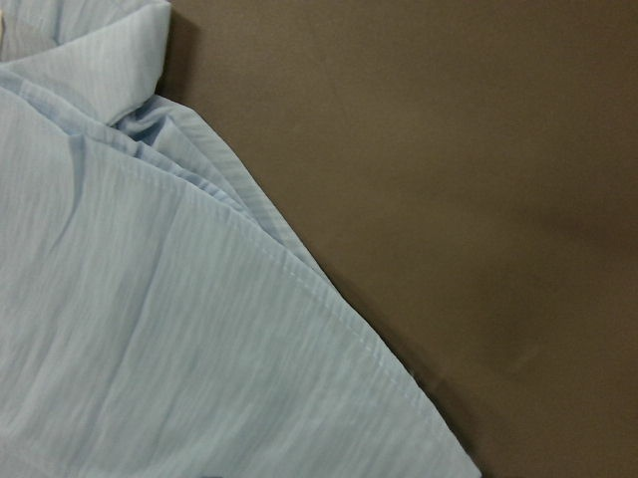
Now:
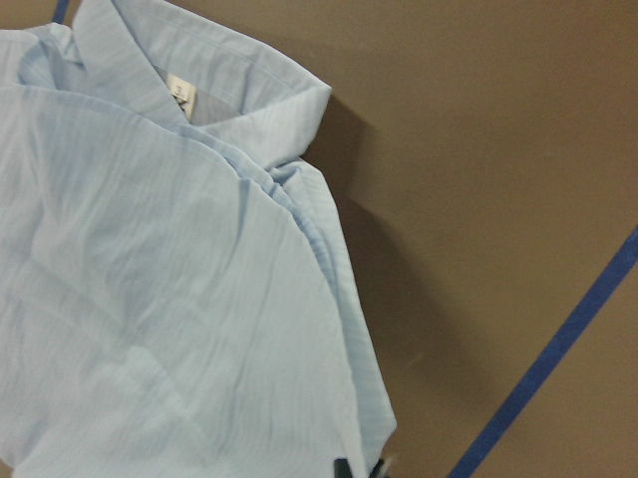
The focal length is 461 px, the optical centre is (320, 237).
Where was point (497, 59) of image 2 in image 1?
out of view
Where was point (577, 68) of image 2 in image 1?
out of view
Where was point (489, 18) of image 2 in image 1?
out of view
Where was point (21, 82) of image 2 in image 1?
out of view
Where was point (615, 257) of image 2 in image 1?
out of view
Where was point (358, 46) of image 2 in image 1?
out of view
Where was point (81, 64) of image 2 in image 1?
out of view
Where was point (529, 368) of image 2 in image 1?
out of view
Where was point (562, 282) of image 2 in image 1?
out of view
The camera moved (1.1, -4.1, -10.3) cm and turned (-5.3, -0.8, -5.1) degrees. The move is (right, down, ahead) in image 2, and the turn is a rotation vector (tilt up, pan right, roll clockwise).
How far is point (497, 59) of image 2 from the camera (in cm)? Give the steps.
In image 1: out of view, so can't triangulate
Depth by eye ≈ 23.6 cm
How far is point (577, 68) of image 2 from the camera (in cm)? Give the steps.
In image 1: out of view, so can't triangulate
Depth by eye ≈ 22.5 cm
